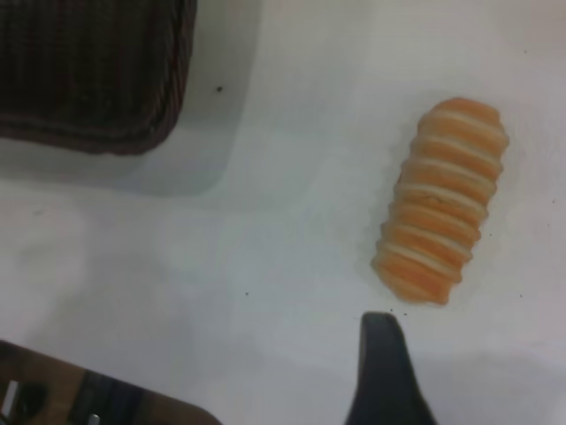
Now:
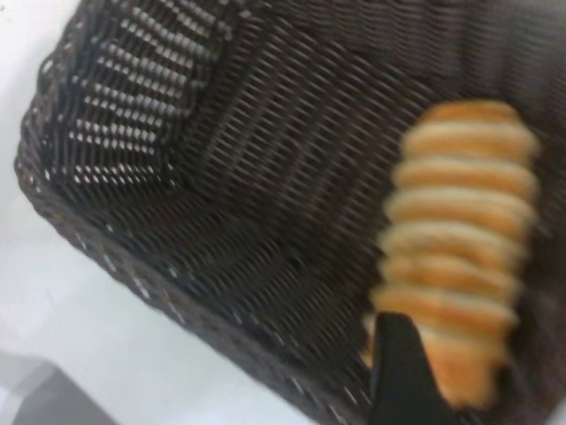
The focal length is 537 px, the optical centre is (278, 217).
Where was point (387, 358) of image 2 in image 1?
on the gripper
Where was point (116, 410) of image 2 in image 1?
out of view
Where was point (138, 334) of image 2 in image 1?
out of view
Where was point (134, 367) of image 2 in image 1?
out of view
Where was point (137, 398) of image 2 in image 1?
out of view
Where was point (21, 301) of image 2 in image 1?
out of view
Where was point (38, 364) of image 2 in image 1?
out of view
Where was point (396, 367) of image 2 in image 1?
on the gripper
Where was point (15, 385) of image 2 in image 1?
out of view
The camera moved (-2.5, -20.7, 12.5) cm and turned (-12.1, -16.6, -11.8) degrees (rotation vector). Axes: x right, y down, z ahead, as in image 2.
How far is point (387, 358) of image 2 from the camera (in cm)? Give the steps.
In image 1: it moves with the camera, so can't triangulate
Depth by eye ≈ 10.2 cm
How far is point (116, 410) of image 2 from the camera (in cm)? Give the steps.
In image 1: out of view, so can't triangulate
Depth by eye ≈ 39.2 cm
